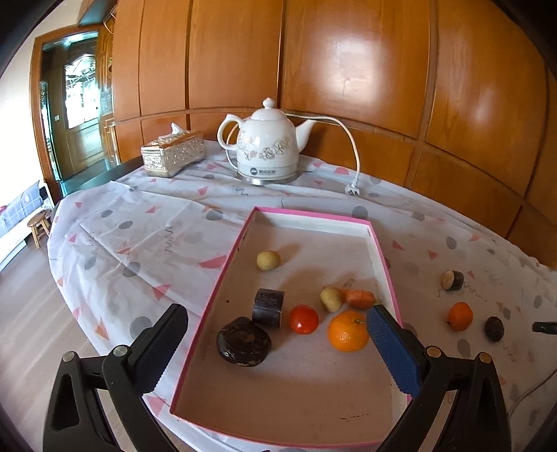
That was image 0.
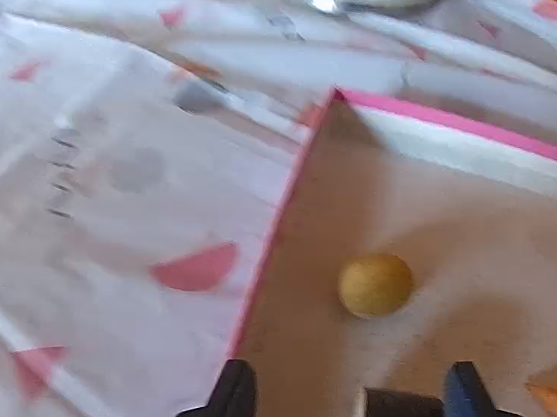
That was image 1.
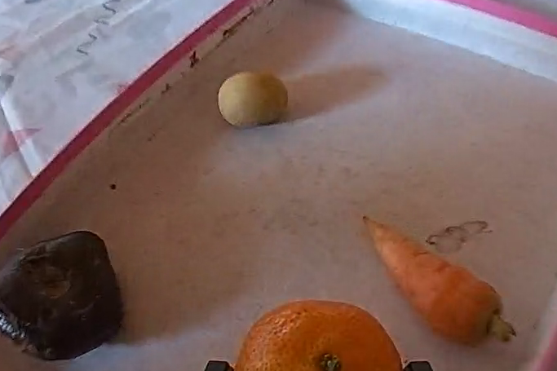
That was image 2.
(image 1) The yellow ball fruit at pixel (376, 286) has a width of 0.029 m.
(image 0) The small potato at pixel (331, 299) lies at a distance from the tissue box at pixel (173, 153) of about 0.533 m.
